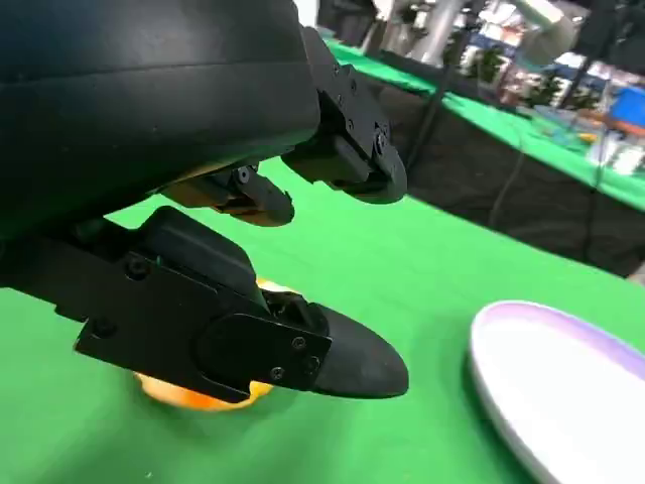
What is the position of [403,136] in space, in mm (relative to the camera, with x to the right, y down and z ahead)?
(182, -257, 953)

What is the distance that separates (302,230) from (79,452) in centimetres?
25.5

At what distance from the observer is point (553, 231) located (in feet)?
3.09

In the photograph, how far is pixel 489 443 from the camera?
22.7 centimetres

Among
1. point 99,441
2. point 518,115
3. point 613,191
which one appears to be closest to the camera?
point 99,441

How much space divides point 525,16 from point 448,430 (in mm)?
1602

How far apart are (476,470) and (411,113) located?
0.85m

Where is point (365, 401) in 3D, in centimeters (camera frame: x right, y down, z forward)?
(2.1, 9.0, 22.5)

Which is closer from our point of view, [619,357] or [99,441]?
[99,441]

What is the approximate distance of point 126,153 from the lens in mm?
59

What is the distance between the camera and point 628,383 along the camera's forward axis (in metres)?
0.31

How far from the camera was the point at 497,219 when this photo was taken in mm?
961

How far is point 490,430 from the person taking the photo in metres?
0.24

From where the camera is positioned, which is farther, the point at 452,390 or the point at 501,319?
the point at 501,319

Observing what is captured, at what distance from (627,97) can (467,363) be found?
1020 millimetres

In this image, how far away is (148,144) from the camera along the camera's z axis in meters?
0.06

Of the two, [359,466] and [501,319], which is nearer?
[359,466]

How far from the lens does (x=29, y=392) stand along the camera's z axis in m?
0.17

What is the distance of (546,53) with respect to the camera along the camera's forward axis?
1.46 meters

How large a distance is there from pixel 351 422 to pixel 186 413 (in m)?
0.08

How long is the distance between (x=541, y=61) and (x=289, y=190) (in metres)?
1.49

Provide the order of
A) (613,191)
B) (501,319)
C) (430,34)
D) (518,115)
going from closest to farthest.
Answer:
1. (501,319)
2. (613,191)
3. (518,115)
4. (430,34)

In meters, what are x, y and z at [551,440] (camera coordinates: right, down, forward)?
(0.137, 0.121, 0.241)
